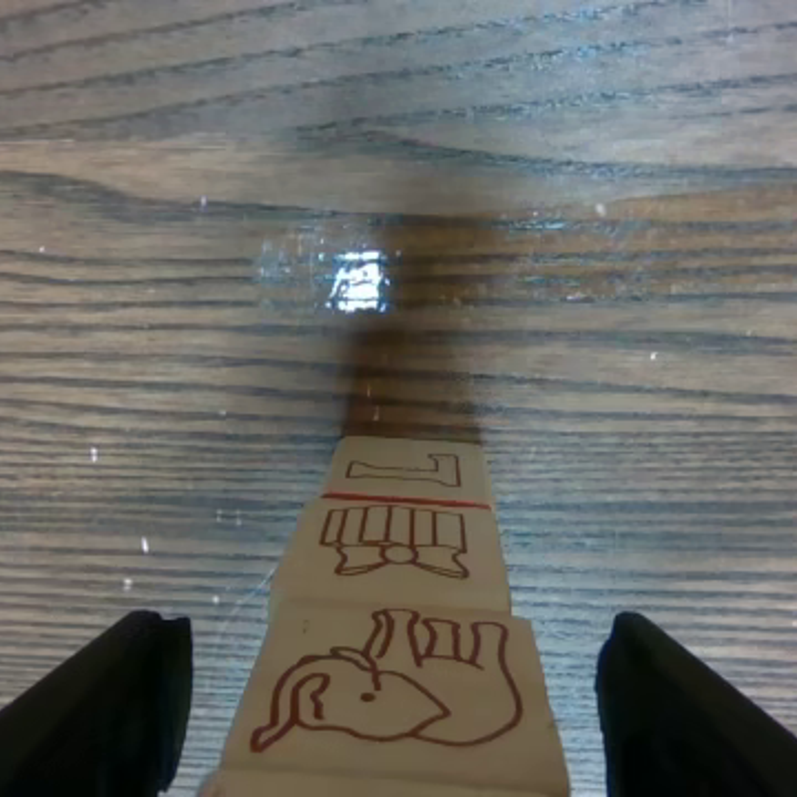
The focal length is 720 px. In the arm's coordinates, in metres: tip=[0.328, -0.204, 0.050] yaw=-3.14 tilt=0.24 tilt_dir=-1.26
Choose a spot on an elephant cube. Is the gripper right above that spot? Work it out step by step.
Elephant cube: at (395, 694)
Going straight down, the gripper lands at: (385, 502)
Error right in the picture ≈ 0.005 m
Error up in the picture ≈ 0.011 m (as if seen from straight overhead; perspective puts the point's pixel below the landing spot)
Picture right, in the arm's axes = (cos(yaw), sin(yaw)) = (cos(-3.14), sin(-3.14)) = (-1.000, -0.002)
Picture up, in the arm's axes = (-sin(yaw), cos(yaw)) = (0.002, -1.000)
Move = error right * picture right + error up * picture up = 0.005 * (-1.000, -0.002) + 0.011 * (0.002, -1.000) = (-0.005, -0.011) m
Target = tip + move = (0.328, -0.204) + (-0.005, -0.011) = (0.323, -0.215) m
Distance to move = sqrt((-0.005)^2 + (-0.011)^2) = 0.012 m
Lined up (within 0.02 m)? 0.012 < 0.02, so yes
